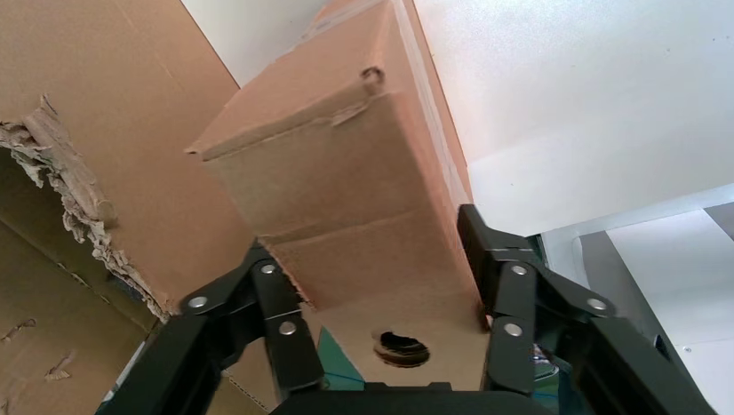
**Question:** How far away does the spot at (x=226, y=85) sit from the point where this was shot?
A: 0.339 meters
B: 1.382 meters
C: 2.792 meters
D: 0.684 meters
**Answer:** A

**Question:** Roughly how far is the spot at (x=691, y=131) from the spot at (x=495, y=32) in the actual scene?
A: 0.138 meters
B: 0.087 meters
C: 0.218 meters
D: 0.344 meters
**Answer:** C

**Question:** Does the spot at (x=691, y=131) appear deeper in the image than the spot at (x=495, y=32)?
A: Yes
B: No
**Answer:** A

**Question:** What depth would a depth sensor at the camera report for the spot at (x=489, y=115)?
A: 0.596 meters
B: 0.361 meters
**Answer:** B

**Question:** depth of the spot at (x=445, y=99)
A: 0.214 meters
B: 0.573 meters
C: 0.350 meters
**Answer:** C

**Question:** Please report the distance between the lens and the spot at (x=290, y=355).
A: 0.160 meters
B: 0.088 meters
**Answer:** B

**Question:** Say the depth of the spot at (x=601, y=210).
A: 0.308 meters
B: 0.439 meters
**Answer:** B

